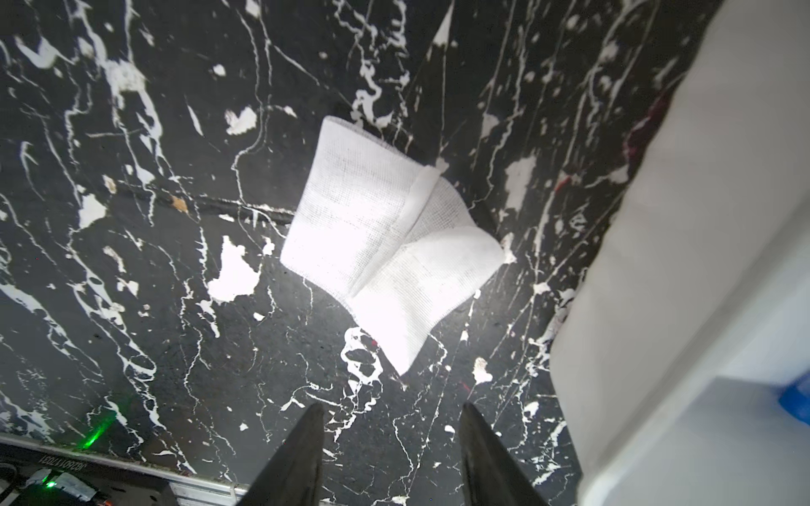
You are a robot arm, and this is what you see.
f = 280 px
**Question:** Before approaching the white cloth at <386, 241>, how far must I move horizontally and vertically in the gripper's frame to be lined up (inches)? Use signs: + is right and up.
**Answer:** (-0.2, 1.4)

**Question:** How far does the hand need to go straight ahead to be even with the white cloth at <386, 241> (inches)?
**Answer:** 2.2

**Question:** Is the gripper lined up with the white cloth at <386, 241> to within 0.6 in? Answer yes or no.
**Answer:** no

